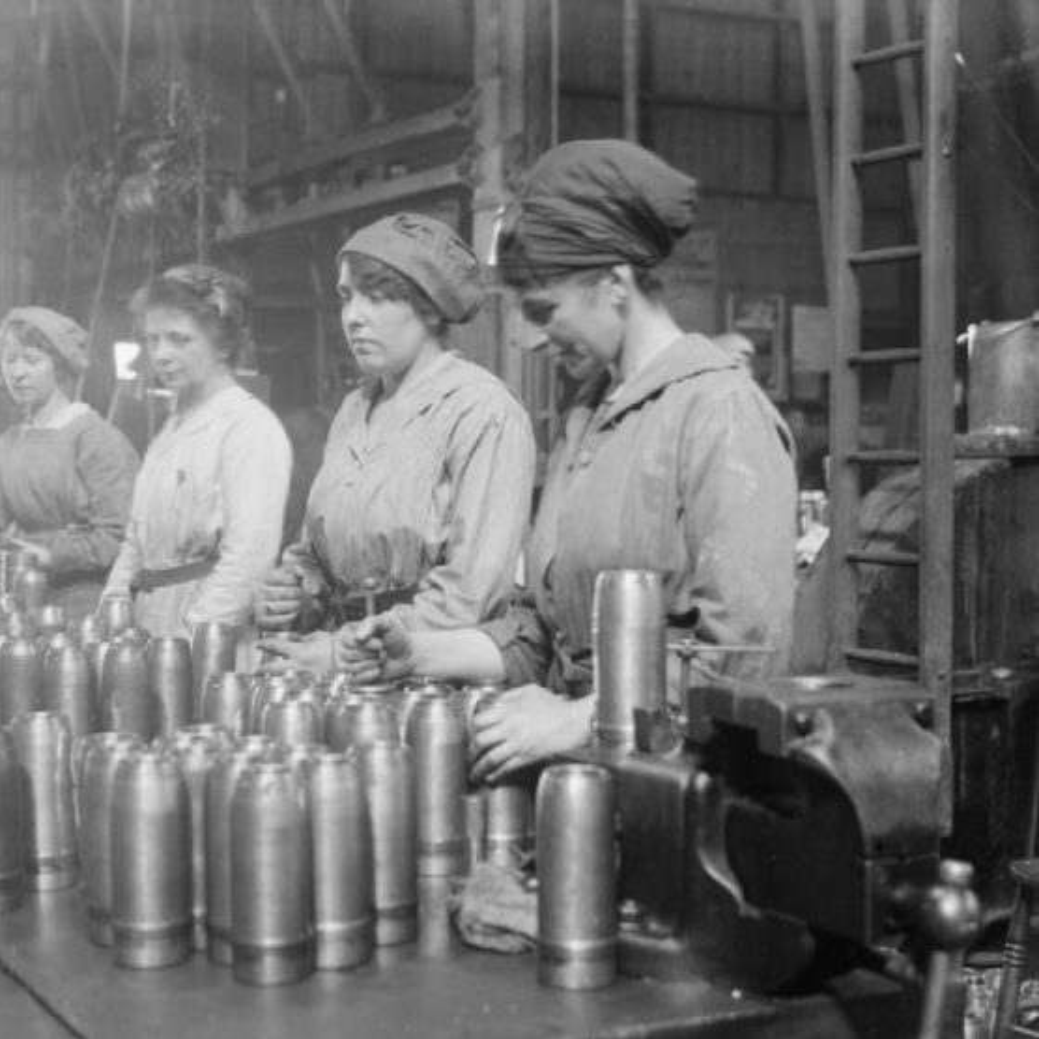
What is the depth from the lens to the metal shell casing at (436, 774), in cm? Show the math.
Opposite edges: (435, 694), (437, 877)
Real size across the line of sight ~ 22.9 cm
Size in pixels = sqrt((437 - 435)**2 + (877 - 694)**2) = 183 px
Focal length ~ 1620 px
Distance from the camera = focal length * real size / size in pixels = 1620 * 22.9 / 183 = 202.7 cm
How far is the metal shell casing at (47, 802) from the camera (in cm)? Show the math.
Opposite edges: (35, 711), (62, 891)
Real size across the line of sight ~ 23.3 cm
Size in pixels = sqrt((62 - 35)**2 + (891 - 711)**2) = 182 px
Distance from the camera = focal length * real size / size in pixels = 1620 * 23.3 / 182 = 207.4 cm
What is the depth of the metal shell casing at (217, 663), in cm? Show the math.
Opposite edges: (204, 623), (204, 716)
Real size across the line of sight ~ 16.5 cm
Size in pixels = 716 - 623 = 93 px
Distance from the camera = focal length * real size / size in pixels = 1620 * 16.5 / 93 = 287.4 cm
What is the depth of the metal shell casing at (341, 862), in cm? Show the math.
Opposite edges: (334, 752), (345, 970)
Real size across the line of sight ~ 23.5 cm
Size in pixels = sqrt((345 - 334)**2 + (970 - 752)**2) = 218 px
Distance from the camera = focal length * real size / size in pixels = 1620 * 23.5 / 218 = 174.6 cm
